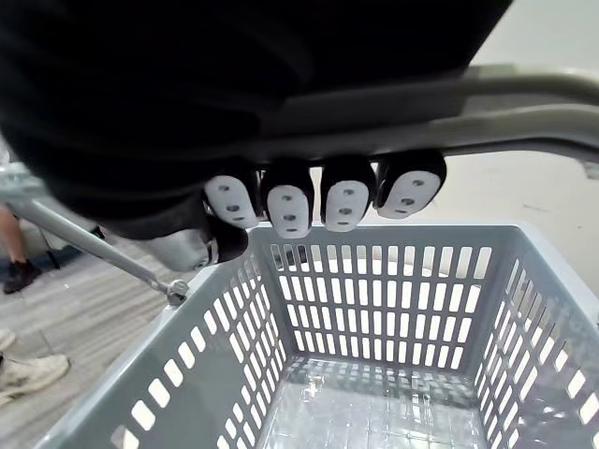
Prompt: Checking: how far is the basket handle at (524, 136) from my camera right now? Round it.
Response: 6 centimeters

Prompt: How far into the scene is the spot at (504, 365), counting from the camera? Round it.
Response: 23 centimeters

Prompt: the camera and the spot at (260, 350) more than 15 centimeters apart?
Response: yes

Prompt: Which lies at a shorter distance from the camera: the spot at (414, 272) or the spot at (220, 170)?
Response: the spot at (220, 170)

Prompt: Order the spot at (372, 145) and the spot at (171, 339) by distance to the camera: which is closest?
Response: the spot at (372, 145)

Prompt: depth from camera for the spot at (299, 111)
Round it.
Response: 6 centimeters

Prompt: Now find how far the spot at (260, 350) is from the spot at (414, 272). Round it.
Response: 18 centimeters

Prompt: What is the direct line distance between the spot at (372, 145) and the basket handle at (524, 136)? Round it.
Response: 3 centimeters

